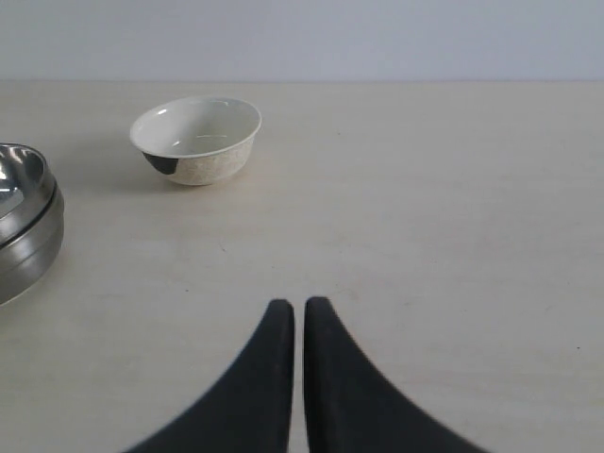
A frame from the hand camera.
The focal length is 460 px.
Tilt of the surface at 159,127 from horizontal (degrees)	69°
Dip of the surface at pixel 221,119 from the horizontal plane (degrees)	67°
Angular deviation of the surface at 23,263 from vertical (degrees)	9°
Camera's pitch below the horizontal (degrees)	40°
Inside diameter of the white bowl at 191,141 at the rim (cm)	11.2cm
